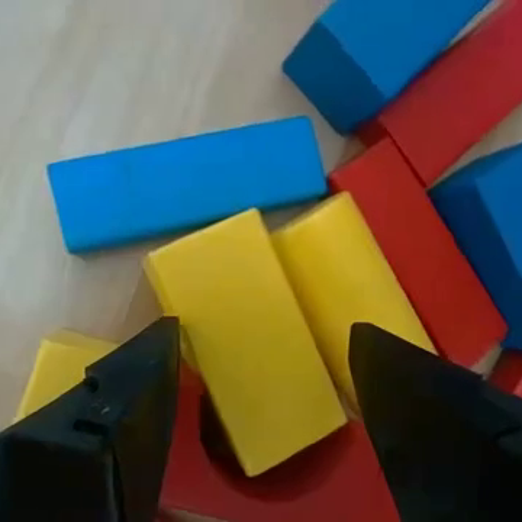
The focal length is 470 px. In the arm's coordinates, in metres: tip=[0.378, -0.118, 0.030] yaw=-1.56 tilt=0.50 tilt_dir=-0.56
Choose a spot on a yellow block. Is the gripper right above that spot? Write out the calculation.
Yellow block: pixel (216, 276)
Spot straight below the gripper: (261, 346)
Offset right in the image ≈ -0.011 m
Offset up in the image ≈ 0.016 m
Image right, in the arm's axes = (cos(yaw), sin(yaw)) = (cos(-1.56), sin(-1.56)) = (0.011, -1.000)
Image up, in the arm's axes = (-sin(yaw), cos(yaw)) = (1.000, 0.011)
Move = offset right × image right + offset up × image up = -0.011 × (0.011, -1.000) + 0.016 × (1.000, 0.011) = (0.016, 0.011) m
Goal = tip + move = (0.378, -0.118) + (0.016, 0.011) = (0.394, -0.107) m
Length of the move = √(0.016² + 0.011²) = 0.019 m
Lined up (within 0.02 m)? 0.019 < 0.02, so yes
